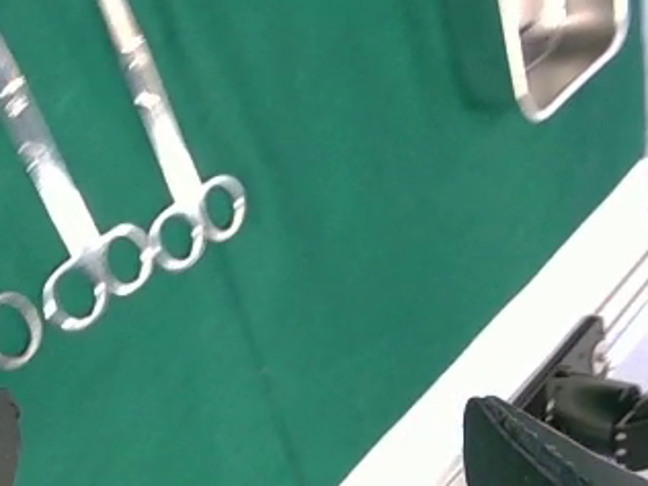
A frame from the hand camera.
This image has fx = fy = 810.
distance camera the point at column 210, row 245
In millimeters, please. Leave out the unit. 366
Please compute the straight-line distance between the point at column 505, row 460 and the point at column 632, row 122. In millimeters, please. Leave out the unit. 673
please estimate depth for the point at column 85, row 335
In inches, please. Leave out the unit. 12.5
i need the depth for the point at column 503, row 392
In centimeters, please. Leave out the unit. 60.4
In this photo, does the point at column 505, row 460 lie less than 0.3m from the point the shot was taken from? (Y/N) Y.
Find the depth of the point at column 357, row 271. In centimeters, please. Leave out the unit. 45.1
